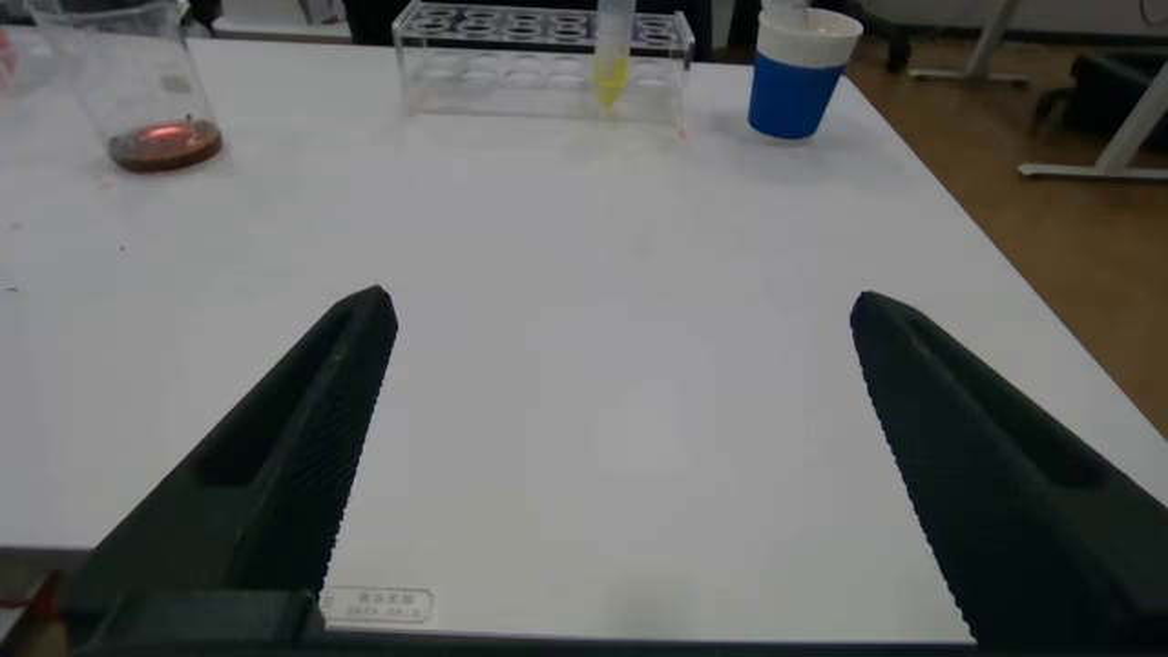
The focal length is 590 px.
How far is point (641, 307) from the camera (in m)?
0.339
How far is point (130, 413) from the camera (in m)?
0.269
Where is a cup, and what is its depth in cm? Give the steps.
Pixel: (805, 53)
Edge pixels: (753, 68), (839, 78)
Size in pixels = √((839 − 753)² + (78 − 68)²) = 87 px
Actual size ≈ 6.5 cm
Depth = focal length × actual size ÷ size in pixels = 590 × 6.5 ÷ 87 = 44.1 cm
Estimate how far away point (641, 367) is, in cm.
30.4
